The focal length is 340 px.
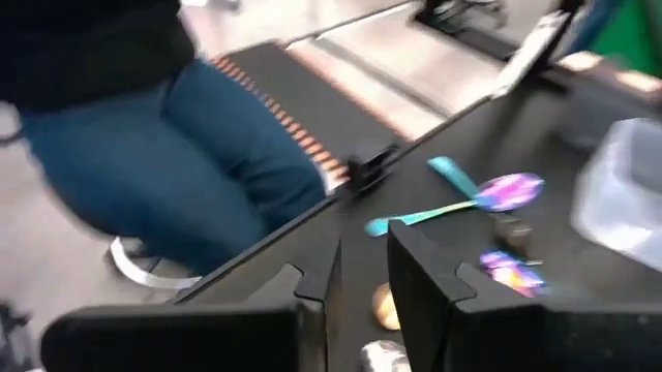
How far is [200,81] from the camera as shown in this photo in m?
0.542

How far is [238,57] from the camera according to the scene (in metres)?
2.115

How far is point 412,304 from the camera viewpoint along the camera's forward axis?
0.081 m

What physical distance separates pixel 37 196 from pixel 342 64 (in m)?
1.702

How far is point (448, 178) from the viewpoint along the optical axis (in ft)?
1.389

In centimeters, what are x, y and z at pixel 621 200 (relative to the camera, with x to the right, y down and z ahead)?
(29.5, 1.5, 33.6)

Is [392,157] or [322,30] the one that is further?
[322,30]

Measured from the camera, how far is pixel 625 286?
336mm

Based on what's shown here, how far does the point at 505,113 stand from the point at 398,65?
1.811 meters

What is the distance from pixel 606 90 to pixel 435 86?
166.8 centimetres

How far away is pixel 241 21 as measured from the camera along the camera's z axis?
7.992 ft

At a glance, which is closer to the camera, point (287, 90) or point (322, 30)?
point (287, 90)

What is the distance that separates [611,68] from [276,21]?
236.8 centimetres

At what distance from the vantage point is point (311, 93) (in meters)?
1.901

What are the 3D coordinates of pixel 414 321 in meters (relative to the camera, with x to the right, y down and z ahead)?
(0.020, 0.033, 0.081)

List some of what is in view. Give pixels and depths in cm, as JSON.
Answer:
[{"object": "teal handle", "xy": [465, 202], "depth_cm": 39.8}]

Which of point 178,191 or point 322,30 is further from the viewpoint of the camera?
point 322,30

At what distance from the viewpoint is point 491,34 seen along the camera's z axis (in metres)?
0.732
